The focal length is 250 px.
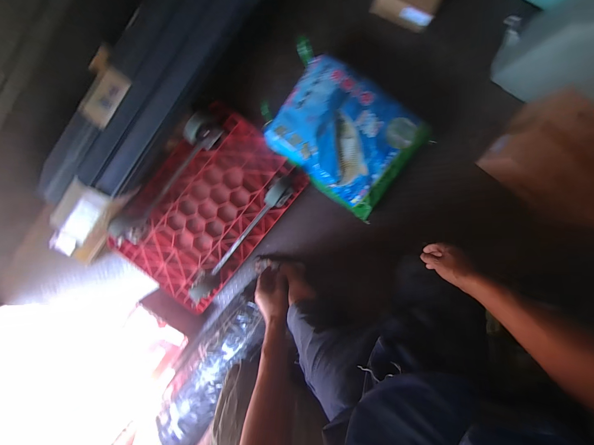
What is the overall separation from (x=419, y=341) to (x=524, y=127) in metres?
1.147

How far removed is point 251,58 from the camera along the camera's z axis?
1.086 m

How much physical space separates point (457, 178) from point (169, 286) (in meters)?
1.665

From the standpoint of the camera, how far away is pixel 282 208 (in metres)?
1.278

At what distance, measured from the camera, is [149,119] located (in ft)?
3.332

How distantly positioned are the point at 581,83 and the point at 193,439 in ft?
7.037

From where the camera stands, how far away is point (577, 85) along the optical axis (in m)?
0.969

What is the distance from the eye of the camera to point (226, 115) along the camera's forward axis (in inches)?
46.13

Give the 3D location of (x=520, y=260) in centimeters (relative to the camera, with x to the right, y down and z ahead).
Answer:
(110.7, 18.8, 125.3)

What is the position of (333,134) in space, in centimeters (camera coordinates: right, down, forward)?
(15.8, -37.8, 108.5)

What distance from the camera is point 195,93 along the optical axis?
106.5 cm

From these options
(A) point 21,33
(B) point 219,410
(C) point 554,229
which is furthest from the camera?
(C) point 554,229

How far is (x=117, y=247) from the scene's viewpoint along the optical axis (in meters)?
1.314

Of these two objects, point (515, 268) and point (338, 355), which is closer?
point (338, 355)

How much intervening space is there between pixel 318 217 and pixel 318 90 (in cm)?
60.3

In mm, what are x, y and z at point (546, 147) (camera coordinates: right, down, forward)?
(1067, -322, 1081)

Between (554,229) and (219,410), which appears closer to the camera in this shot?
(219,410)

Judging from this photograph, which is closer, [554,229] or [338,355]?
[338,355]

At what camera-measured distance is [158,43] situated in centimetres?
101.1

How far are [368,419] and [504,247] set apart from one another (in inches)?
52.71

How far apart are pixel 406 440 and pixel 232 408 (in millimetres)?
699

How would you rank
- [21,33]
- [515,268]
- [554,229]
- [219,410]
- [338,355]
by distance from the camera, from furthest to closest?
[515,268] > [554,229] > [21,33] > [219,410] > [338,355]

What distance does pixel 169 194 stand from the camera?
1254mm
